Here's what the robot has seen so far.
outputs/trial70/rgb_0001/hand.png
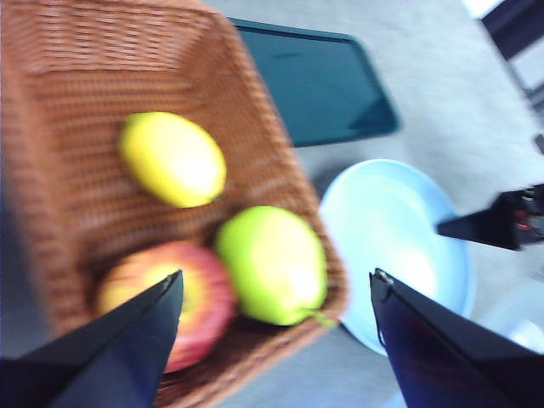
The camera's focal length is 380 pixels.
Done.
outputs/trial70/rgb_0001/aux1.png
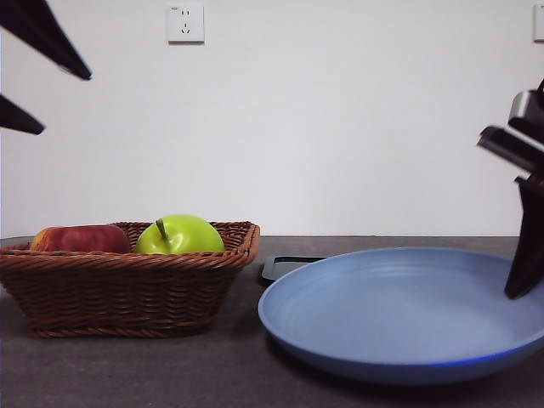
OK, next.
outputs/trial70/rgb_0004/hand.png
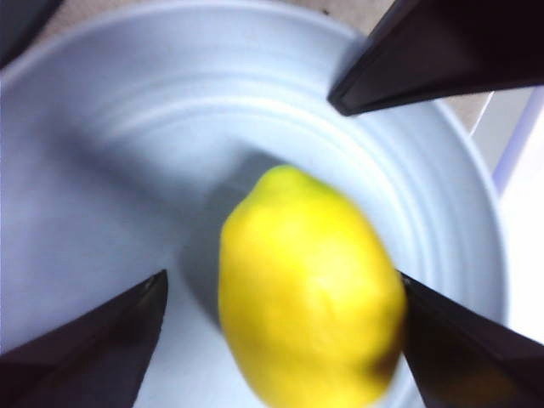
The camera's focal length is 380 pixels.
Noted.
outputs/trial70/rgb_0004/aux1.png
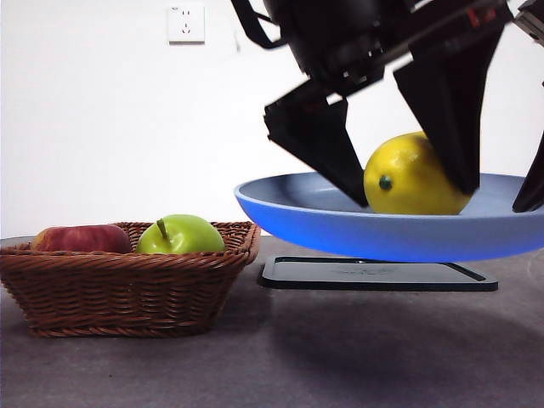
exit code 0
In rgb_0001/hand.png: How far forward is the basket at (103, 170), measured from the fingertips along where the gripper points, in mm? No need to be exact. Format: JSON {"value_mm": 171}
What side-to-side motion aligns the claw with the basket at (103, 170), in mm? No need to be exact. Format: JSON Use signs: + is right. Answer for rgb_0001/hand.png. {"right_mm": -130}
